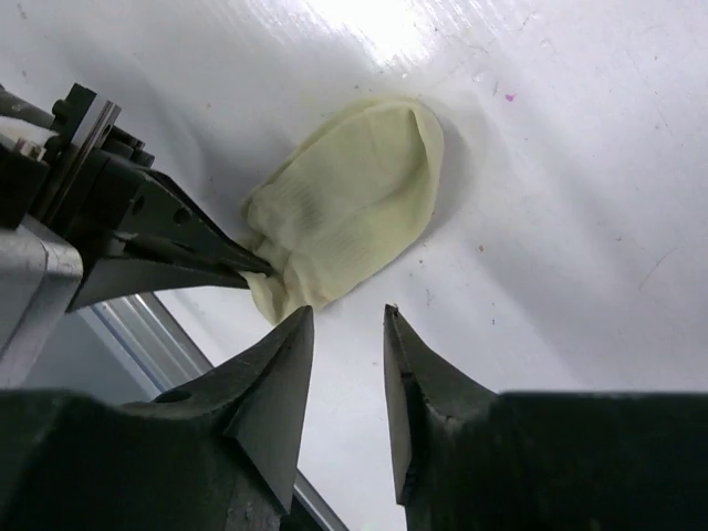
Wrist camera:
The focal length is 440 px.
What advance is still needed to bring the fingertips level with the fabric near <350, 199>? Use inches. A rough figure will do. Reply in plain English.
To be level with the fabric near <350, 199>, the gripper must still advance 3 inches.
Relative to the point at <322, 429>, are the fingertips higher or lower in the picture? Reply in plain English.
The fingertips are higher in the picture.
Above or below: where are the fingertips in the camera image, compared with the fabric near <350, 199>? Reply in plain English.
In the camera image, the fingertips are below the fabric near <350, 199>.
